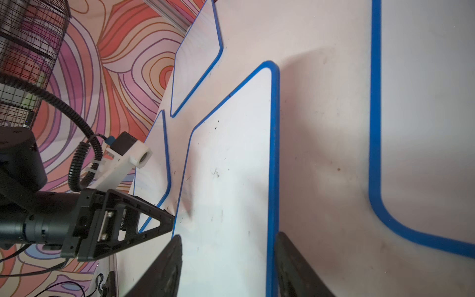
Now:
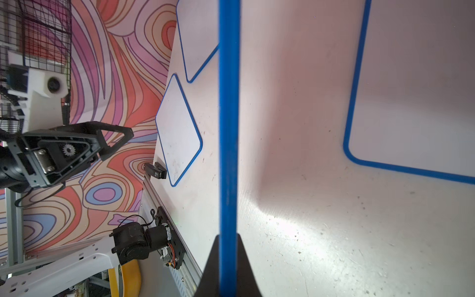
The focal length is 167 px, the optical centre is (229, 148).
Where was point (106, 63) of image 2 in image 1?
[94, 94]
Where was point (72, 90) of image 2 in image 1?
[47, 116]
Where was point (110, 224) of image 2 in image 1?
[51, 290]
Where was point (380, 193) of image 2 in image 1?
out of view
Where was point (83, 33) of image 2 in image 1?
[77, 64]
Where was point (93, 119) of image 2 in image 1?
[65, 150]
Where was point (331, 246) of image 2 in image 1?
out of view
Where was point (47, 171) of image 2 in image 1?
moved
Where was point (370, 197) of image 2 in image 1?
out of view
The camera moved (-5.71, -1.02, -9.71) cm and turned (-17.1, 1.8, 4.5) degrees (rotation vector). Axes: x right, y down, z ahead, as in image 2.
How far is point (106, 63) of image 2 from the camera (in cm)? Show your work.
Same point in image 1: (94, 94)
Lens distortion: small, but non-square pixels can throw off triangulation
Estimated depth ≈ 54.7 cm
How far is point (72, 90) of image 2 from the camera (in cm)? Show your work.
Same point in image 1: (47, 116)
Lens distortion: small
With the camera's turn undone = (47, 116) rotated by (17.1, -1.8, -4.5) degrees = (12, 75)
Disparity in x = 12 − 72 = -60 px
Pixels from centre = 12 − 229 = -217 px
Depth = (focal length × move right − pixels from centre × move ahead) ÷ disparity = (167 × (-5.71) − (-217) × (-9.71)) ÷ (-60) = (-953.57 − 2107.07) ÷ (-60) = -3060.64 ÷ (-60) = 51.0 cm
